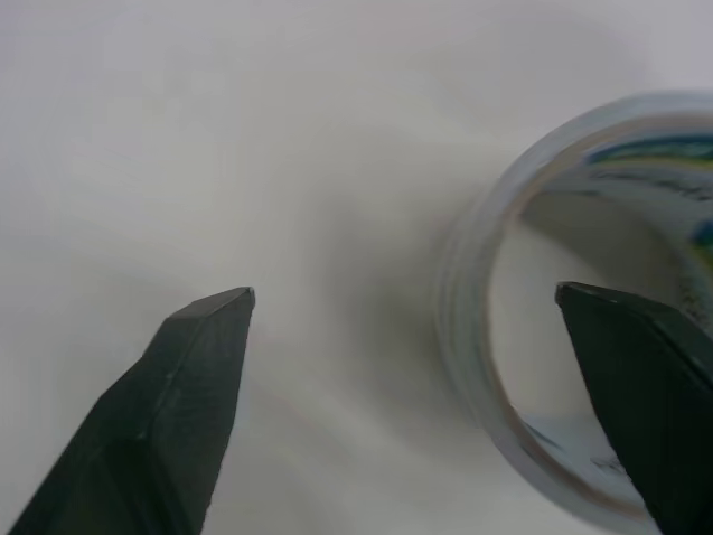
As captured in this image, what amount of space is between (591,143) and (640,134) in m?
0.012

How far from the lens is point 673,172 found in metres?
0.111

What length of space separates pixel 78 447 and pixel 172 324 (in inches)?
0.91

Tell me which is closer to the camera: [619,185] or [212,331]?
[212,331]

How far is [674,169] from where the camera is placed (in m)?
0.109

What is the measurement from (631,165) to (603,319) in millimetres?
53

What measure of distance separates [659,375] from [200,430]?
0.072 metres

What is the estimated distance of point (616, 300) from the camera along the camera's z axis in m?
0.079

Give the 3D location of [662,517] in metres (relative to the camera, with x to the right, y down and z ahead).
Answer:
(0.047, 0.039, 0.067)

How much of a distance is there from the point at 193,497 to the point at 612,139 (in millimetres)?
112

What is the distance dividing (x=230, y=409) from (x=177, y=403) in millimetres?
22

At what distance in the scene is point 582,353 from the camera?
9.0 centimetres

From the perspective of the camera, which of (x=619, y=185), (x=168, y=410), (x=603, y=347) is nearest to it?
(x=168, y=410)

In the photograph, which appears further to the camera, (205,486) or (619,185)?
(619,185)

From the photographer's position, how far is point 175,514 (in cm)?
6.2

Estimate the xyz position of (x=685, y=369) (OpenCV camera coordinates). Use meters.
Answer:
(0.048, 0.015, 0.063)

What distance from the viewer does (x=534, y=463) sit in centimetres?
9.2

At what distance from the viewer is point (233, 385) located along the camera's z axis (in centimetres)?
8.5

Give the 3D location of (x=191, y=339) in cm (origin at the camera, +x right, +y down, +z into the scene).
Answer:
(-2.6, 1.1, 6.9)

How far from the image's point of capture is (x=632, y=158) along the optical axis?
4.33 inches

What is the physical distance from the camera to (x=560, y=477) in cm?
9.0

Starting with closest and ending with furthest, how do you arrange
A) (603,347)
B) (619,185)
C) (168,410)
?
1. (168,410)
2. (603,347)
3. (619,185)
